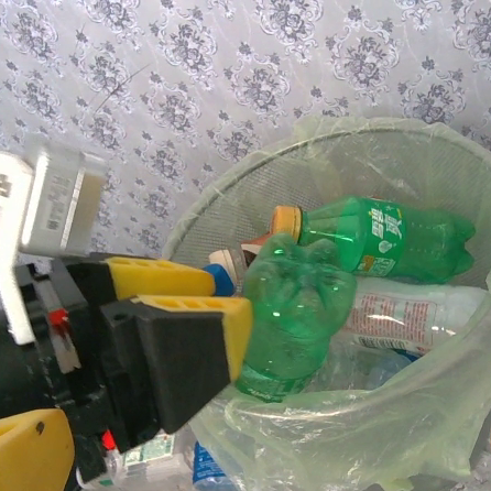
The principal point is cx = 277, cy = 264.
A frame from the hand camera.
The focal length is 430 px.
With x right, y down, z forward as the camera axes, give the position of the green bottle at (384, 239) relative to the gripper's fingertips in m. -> 0.076, -0.054, 0.218
